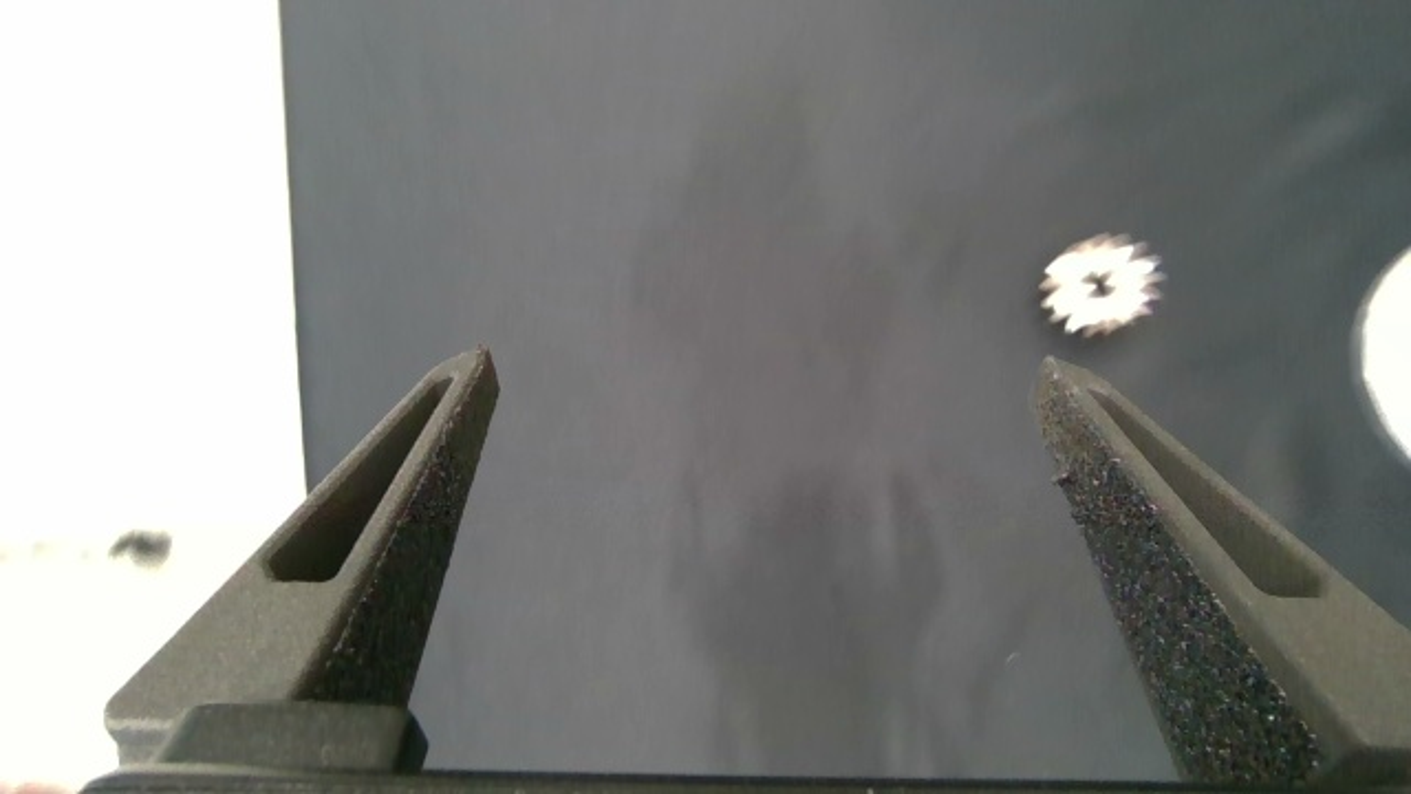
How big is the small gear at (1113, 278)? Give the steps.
Physical span ≈ 4.9 cm
Edge pixels: (1051, 310), (1155, 257)
Span in pixels = sqrt((1155 - 1051)^2 + (310 - 257)^2) = 117 px
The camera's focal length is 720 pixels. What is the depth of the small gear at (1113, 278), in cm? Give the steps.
Distance from the camera = focal length * physical span / span in pixels = 720 * 4.9 / 117 = 30.2 cm
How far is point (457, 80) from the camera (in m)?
0.40
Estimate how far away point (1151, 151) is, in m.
0.34
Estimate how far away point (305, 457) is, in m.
0.40
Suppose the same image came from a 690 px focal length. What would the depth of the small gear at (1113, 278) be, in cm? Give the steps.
Distance from the camera = focal length * physical span / span in pixels = 690 * 4.9 / 117 = 28.9 cm
